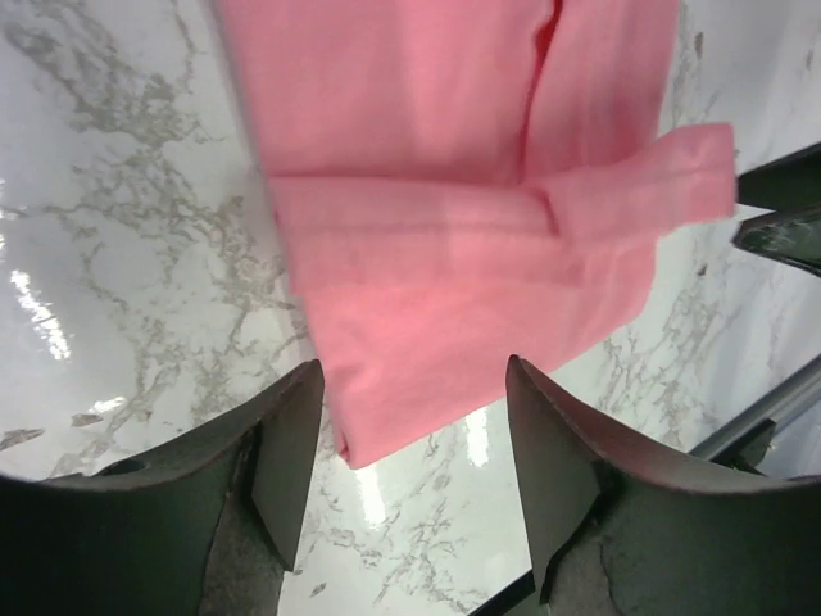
**Forward gap along the gripper's pointing direction between gripper tips and the pink cloth at pixel (520, 230)?
1. 3.0 inches
2. 4.8 inches
3. 1.9 inches**
1

